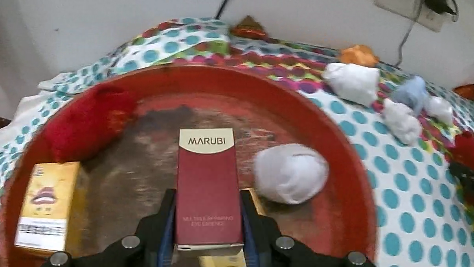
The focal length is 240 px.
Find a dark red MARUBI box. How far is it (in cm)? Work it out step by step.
Position in the image: (207, 187)
Endpoints: (176, 191), (239, 191)
Size in the image = 239 - 176 = 63 px
Physical size ≈ 2.7 cm
Distance from the camera = focal length × physical size / size in the image = 240 × 2.7 / 63 = 10.3 cm
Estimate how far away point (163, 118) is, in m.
0.275
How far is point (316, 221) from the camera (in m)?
0.186
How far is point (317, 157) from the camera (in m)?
0.185
